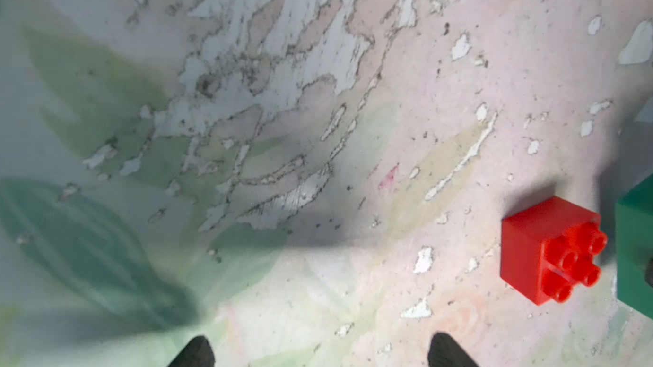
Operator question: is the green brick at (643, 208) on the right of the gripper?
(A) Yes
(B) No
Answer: (A)
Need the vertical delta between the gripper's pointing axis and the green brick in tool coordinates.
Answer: 0.4 cm up
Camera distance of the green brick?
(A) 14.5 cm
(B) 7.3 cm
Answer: (A)
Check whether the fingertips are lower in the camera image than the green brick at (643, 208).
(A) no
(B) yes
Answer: (B)
